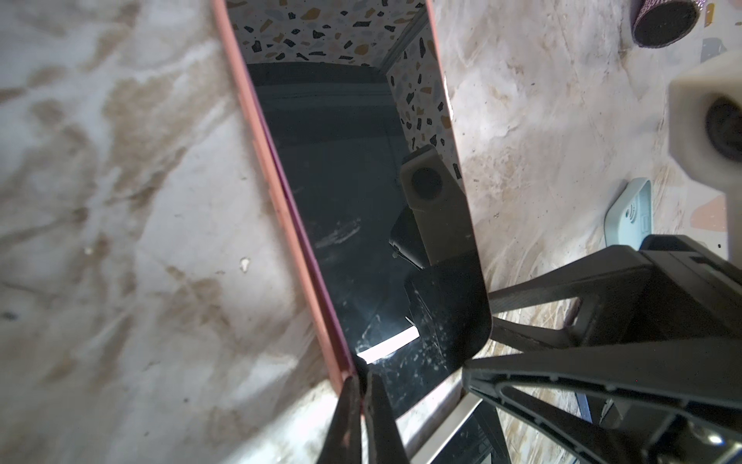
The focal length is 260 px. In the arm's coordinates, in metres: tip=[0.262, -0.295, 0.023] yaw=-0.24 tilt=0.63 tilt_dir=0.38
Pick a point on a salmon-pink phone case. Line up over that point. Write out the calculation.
Salmon-pink phone case: pixel (338, 360)
Spot straight below the gripper: (341, 370)
Offset right in the picture: about -0.006 m
Offset up in the picture: about 0.010 m
Picture right, in the arm's axes = (cos(yaw), sin(yaw)) = (cos(-0.24), sin(-0.24)) = (0.971, -0.238)
Picture up, in the arm's axes = (-sin(yaw), cos(yaw)) = (0.238, 0.971)
Move = offset right * picture right + offset up * picture up = -0.006 * (0.971, -0.238) + 0.010 * (0.238, 0.971) = (-0.003, 0.011) m
Goal = tip + move = (0.262, -0.295) + (-0.003, 0.011) = (0.259, -0.284) m
Distance to move = sqrt((-0.003)^2 + 0.011^2) = 0.011 m
Already lined up (within 0.02 m)? 0.011 < 0.02, so yes
